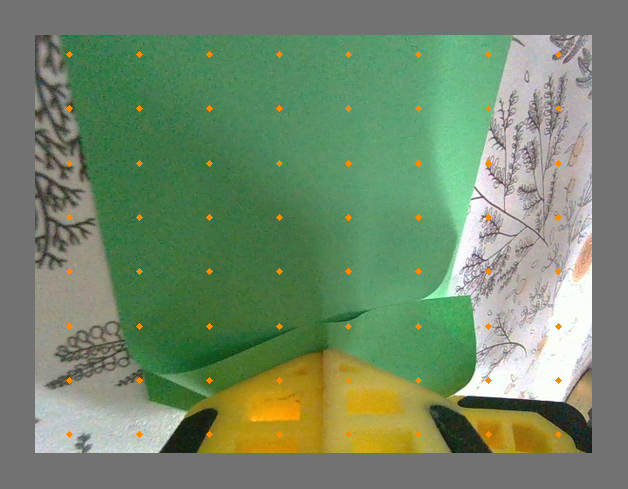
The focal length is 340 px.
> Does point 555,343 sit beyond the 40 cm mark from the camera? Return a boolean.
False
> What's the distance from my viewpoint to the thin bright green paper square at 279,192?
6.7 cm
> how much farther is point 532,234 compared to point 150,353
9.3 cm
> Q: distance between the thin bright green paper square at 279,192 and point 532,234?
13.9 cm
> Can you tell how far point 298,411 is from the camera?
7.3 cm
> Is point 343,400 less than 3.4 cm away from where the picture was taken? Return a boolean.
False
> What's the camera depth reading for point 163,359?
6.5 cm
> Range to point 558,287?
21.0 cm
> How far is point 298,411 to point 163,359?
3.0 cm
